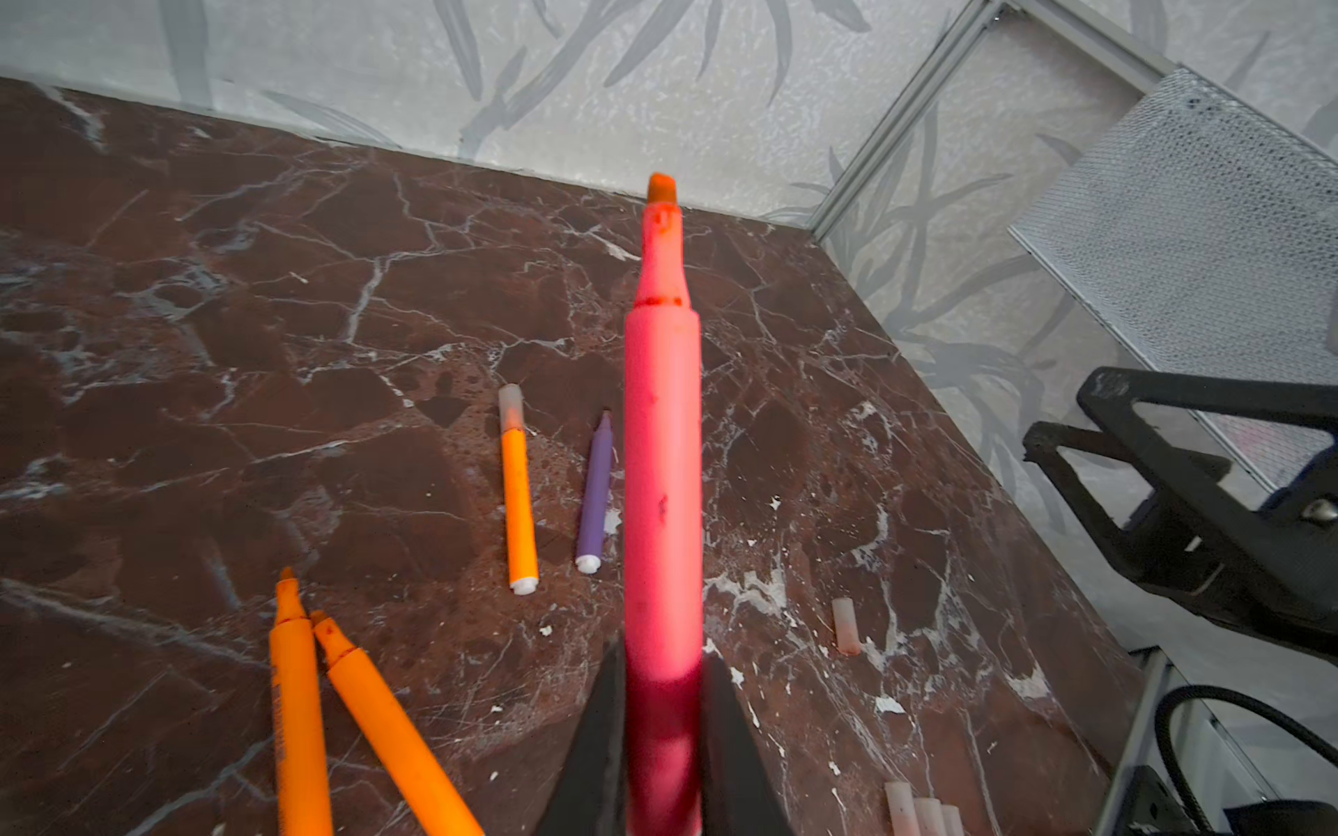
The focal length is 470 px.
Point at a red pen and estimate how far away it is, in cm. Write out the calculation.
Location: (662, 428)
Edges: (625, 505), (700, 504)
Apparent size = sqrt((700 - 625)^2 + (505 - 504)^2) = 75 px
Physical size: about 1.4 cm
Distance = focal length * physical size / apparent size = 470 * 1.4 / 75 = 8.8 cm
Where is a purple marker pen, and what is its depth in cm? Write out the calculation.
Location: (601, 445)
Edges: (586, 573), (607, 411)
Apparent size = sqrt((607 - 586)^2 + (573 - 411)^2) = 163 px
Physical size: about 11.6 cm
Distance = focal length * physical size / apparent size = 470 * 11.6 / 163 = 33.4 cm
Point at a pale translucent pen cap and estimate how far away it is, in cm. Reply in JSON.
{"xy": [509, 396], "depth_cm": 32.4}
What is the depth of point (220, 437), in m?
0.243
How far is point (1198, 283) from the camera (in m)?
0.514
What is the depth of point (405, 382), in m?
0.307
